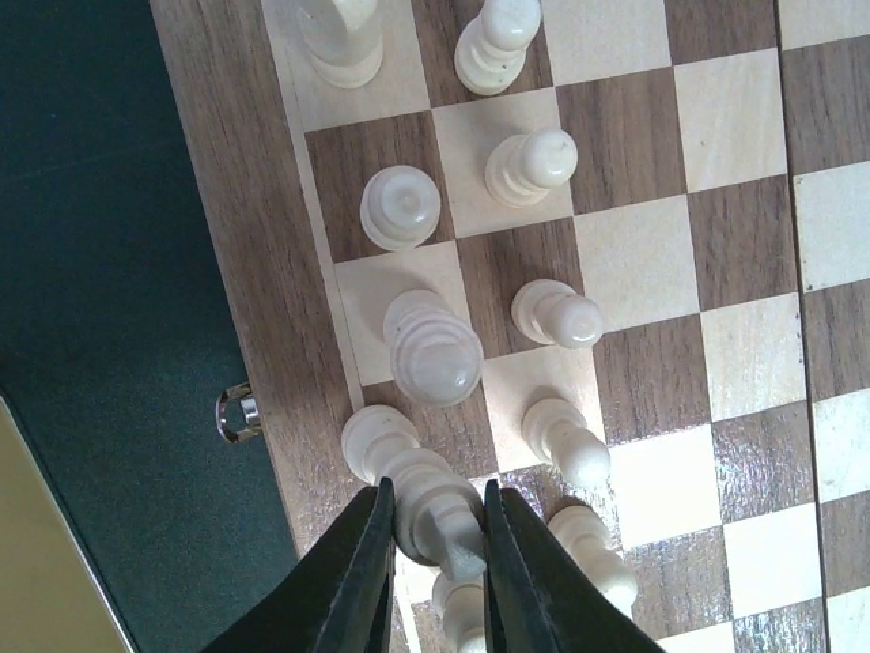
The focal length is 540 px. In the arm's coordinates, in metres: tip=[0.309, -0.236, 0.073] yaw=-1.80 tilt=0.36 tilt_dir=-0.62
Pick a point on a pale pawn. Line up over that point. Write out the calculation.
Pale pawn: pixel (439, 509)
Spot straight below the gripper: (440, 514)
Error right in the picture ≈ -0.002 m
Error up in the picture ≈ 0.007 m
Picture right, in the arm's axes = (cos(yaw), sin(yaw)) = (cos(-1.80), sin(-1.80)) = (-0.227, -0.974)
Picture up, in the arm's axes = (-sin(yaw), cos(yaw)) = (0.974, -0.227)
Move = error right × picture right + error up × picture up = -0.002 × (-0.227, -0.974) + 0.007 × (0.974, -0.227) = (0.007, 0.000) m
Target = tip + move = (0.309, -0.236) + (0.007, 0.000) = (0.316, -0.236) m
Distance to move = √(0.007² + 0.000²) = 0.007 m
Lined up before moving (within 0.02 m)? 0.007 < 0.02, so yes
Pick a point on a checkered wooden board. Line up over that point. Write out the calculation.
Checkered wooden board: pixel (741, 475)
Spot straight below the gripper: (440, 514)
Error right in the picture ≈ 0.089 m
Error up in the picture ≈ -0.012 m (measured parallel to the ground, though from here the point appears above the landing spot)
Picture right, in the arm's axes = (cos(yaw), sin(yaw)) = (cos(-1.80), sin(-1.80)) = (-0.227, -0.974)
Picture up, in the arm's axes = (-sin(yaw), cos(yaw)) = (0.974, -0.227)
Move = error right × picture right + error up × picture up = 0.089 × (-0.227, -0.974) + (-0.012) × (0.974, -0.227) = (-0.032, -0.084) m
Target = tip + move = (0.309, -0.236) + (-0.032, -0.084) = (0.277, -0.320) m
Distance to move = √((-0.032)² + (-0.084)²) = 0.090 m
Lined up before moving (within 0.02 m)? 0.090 ≥ 0.02, so no
